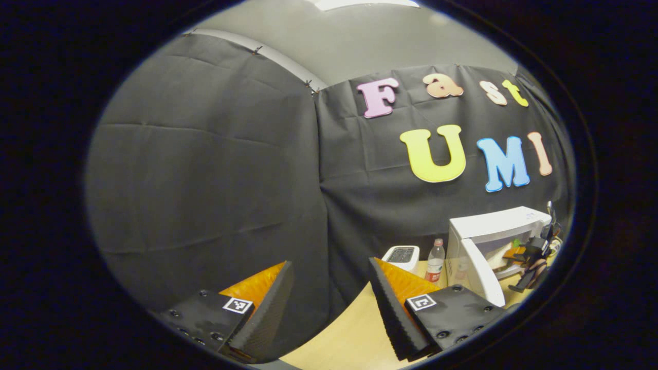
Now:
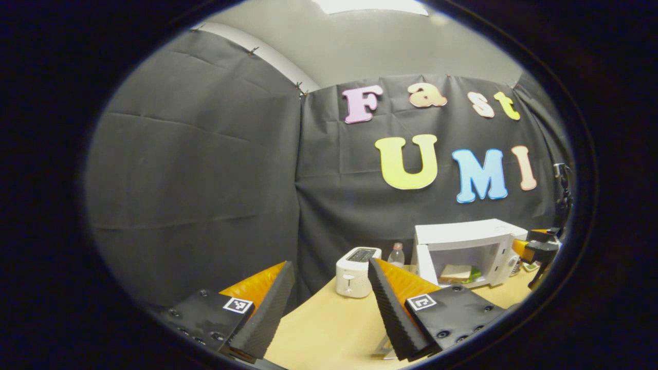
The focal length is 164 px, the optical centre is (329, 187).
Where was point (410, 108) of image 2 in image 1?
[429, 99]
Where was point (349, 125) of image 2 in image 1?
[370, 120]
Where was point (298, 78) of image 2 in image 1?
[306, 76]
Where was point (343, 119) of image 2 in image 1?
[362, 114]
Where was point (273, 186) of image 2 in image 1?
[298, 189]
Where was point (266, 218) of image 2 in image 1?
[294, 224]
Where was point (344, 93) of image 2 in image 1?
[359, 88]
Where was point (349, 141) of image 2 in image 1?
[372, 136]
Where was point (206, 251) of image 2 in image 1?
[233, 265]
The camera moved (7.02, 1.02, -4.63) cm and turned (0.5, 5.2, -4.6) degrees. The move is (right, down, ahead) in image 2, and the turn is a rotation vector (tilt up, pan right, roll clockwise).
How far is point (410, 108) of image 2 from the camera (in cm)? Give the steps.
In image 1: (429, 99)
Lens distortion: too large to triangulate
Depth by eye ≈ 80.8 cm
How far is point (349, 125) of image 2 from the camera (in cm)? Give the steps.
In image 1: (370, 120)
Lens distortion: too large to triangulate
Depth by eye ≈ 97.1 cm
